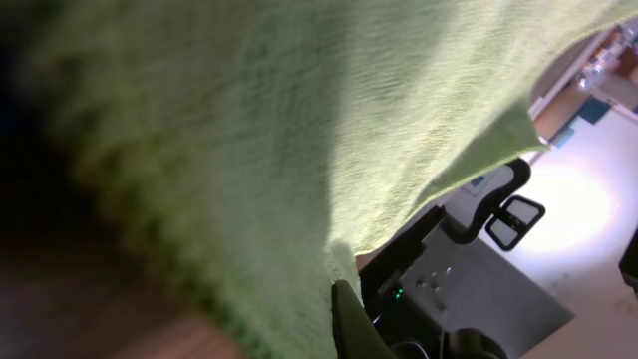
Q1. Is the spot at 580,237 less than 200 cm out from the lens? True or false?
A1. False

Q2. What's the z-distance of the spot at 620,244 from the camera, in centimeters?
A2. 271.9 cm

Q3. Which is the far one, the spot at 377,47 or the spot at 566,213?
A3. The spot at 566,213

Q4. Distance, the spot at 551,40 to the spot at 580,237, in centimeters?
A4. 347.9 cm

